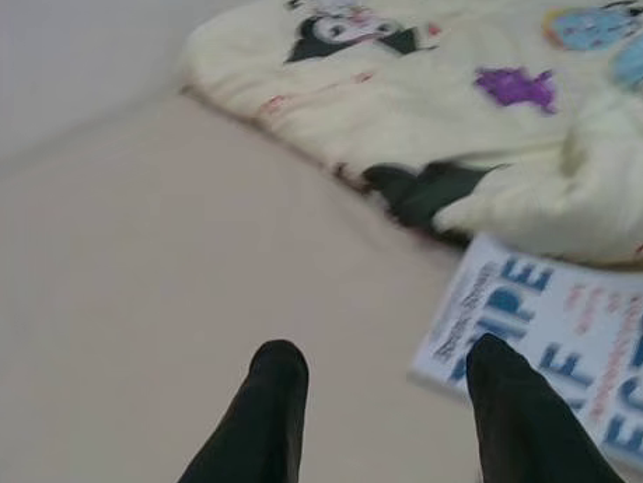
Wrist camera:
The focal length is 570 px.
Comparing how far the book at pixel (579,345) and the spot at pixel (280,147) are from the camera, the nearer is the book at pixel (579,345).
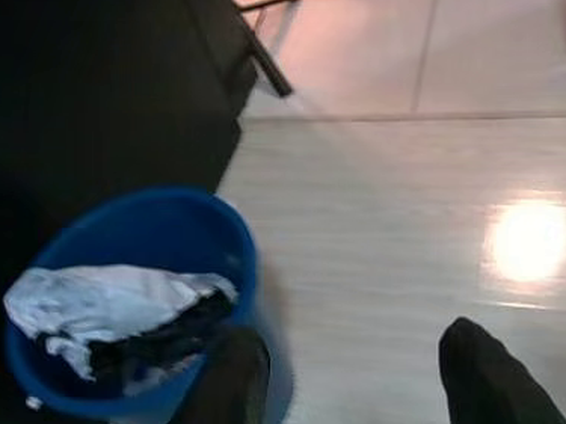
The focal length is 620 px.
Comparing how far the spot at pixel (453,100) and the spot at pixel (196,338) are from the camera, the nearer is the spot at pixel (196,338).
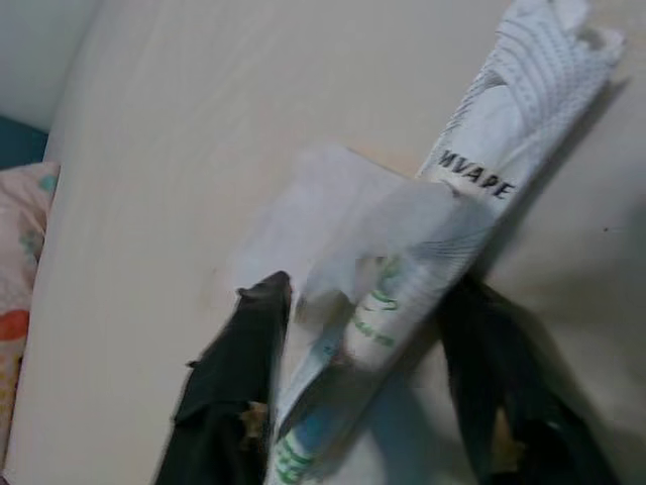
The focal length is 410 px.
Comparing how far the spot at pixel (274,28) and the crumpled white plastic wrapper at pixel (474,182) are from the camera, the nearer is the crumpled white plastic wrapper at pixel (474,182).
